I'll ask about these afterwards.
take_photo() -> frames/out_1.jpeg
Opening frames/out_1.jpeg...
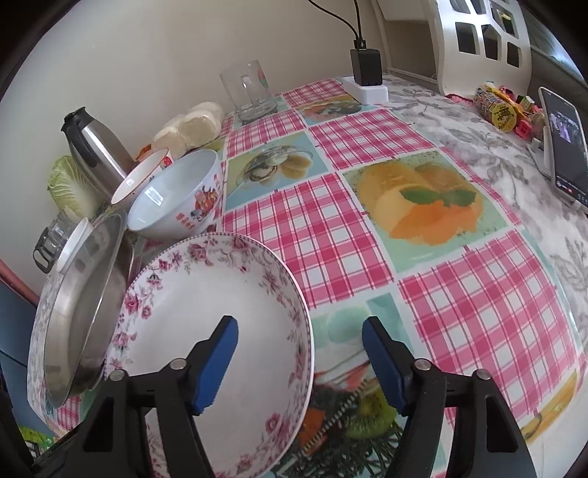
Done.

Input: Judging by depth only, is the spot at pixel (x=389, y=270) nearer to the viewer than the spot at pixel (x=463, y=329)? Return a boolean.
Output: False
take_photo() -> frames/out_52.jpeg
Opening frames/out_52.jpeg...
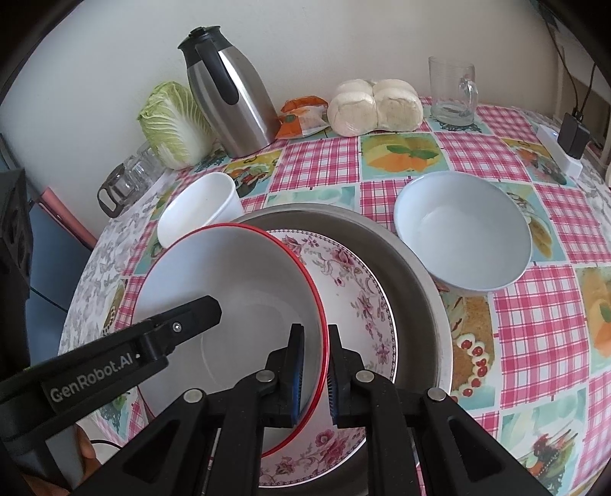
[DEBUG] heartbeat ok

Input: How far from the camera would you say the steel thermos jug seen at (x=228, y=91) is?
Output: 255 mm
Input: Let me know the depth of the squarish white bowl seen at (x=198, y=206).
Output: 289 mm
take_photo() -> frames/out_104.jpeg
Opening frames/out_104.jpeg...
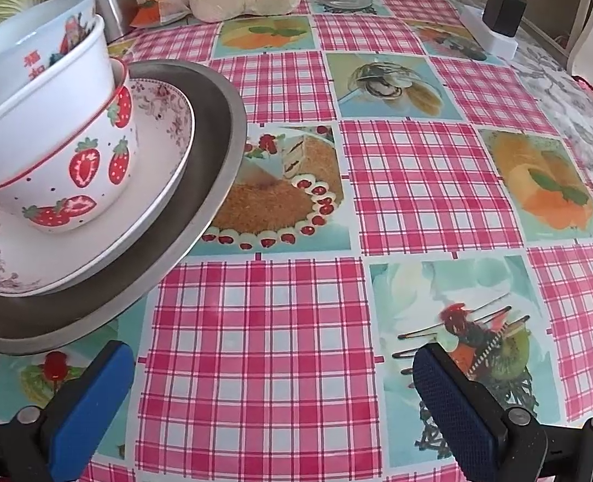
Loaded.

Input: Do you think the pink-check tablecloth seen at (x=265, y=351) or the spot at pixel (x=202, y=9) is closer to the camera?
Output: The pink-check tablecloth seen at (x=265, y=351)
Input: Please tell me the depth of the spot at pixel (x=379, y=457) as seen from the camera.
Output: 136 mm
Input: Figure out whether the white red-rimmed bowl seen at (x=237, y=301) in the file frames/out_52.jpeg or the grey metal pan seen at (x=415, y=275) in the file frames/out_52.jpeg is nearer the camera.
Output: The grey metal pan
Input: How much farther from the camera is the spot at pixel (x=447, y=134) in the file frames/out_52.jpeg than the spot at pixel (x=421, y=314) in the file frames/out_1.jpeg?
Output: 158 mm
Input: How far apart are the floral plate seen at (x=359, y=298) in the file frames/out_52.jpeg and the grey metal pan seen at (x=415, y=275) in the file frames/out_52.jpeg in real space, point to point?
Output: 40 mm
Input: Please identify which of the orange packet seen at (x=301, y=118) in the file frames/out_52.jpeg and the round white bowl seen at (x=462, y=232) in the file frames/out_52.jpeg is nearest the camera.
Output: The round white bowl
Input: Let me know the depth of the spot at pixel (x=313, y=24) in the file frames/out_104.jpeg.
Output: 361 mm
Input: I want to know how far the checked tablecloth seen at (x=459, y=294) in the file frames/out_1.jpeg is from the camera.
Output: 114 mm
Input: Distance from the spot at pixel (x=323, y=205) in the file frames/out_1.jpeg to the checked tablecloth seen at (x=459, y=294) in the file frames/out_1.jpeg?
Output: 127 mm
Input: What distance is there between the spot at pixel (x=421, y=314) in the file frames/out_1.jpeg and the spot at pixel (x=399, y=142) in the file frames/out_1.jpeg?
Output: 194 mm
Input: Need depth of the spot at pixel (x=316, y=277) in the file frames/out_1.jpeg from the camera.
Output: 151 mm
